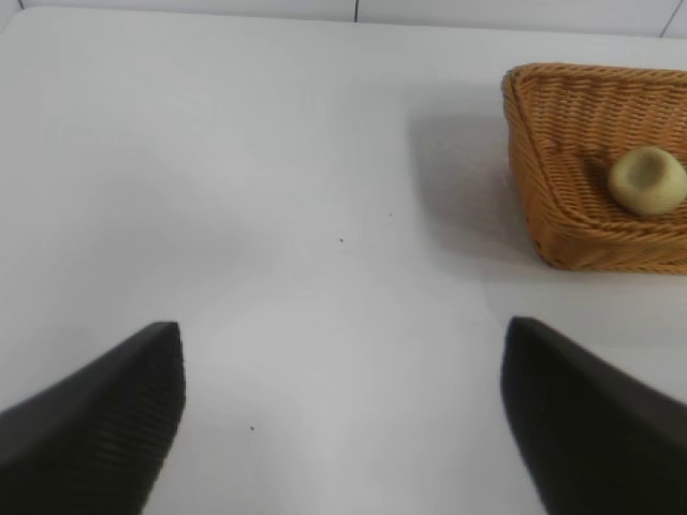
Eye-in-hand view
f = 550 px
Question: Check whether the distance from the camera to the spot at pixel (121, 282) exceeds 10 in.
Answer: Yes

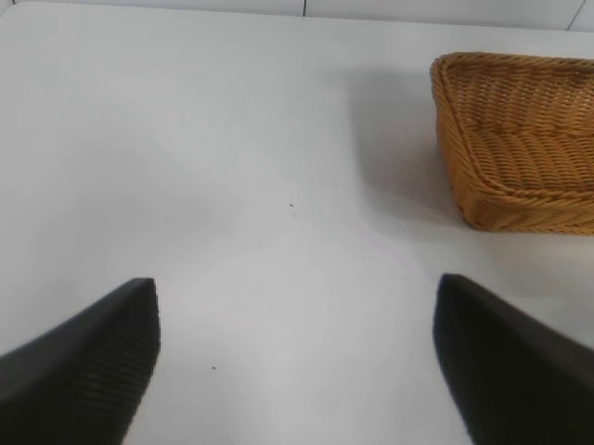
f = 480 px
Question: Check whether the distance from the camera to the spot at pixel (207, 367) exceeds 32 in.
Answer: No

